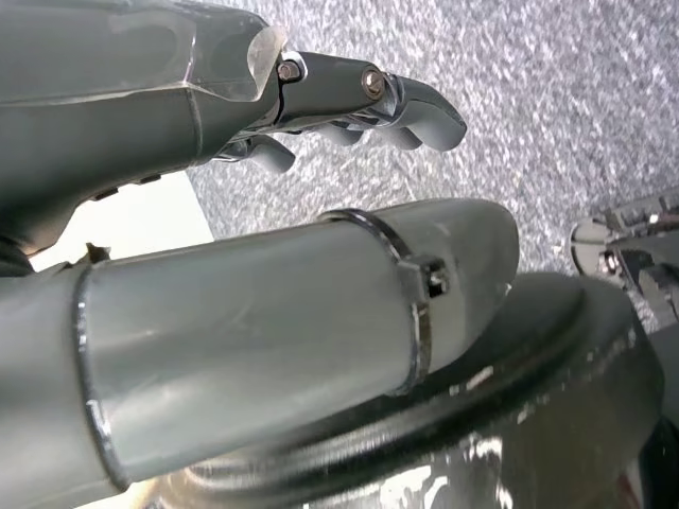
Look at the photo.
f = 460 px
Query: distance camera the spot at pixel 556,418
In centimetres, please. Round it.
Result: 7 centimetres
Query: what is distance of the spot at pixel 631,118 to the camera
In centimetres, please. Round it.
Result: 48 centimetres
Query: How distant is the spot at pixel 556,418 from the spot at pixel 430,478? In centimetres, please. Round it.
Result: 2 centimetres
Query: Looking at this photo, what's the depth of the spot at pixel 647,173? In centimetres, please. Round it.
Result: 49 centimetres
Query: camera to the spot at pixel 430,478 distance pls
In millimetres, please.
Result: 62 millimetres
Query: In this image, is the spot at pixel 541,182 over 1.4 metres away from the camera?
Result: nope
